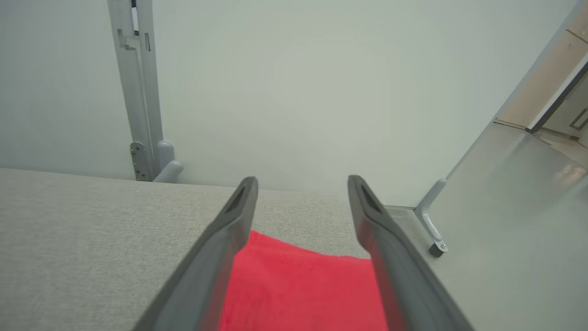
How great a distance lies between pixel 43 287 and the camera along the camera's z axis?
0.178 metres

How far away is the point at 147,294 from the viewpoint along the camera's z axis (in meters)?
0.197

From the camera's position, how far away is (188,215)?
11.20 inches

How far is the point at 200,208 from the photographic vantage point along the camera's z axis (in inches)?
11.73

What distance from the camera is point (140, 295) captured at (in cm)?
19.5

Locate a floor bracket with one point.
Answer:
(434, 230)
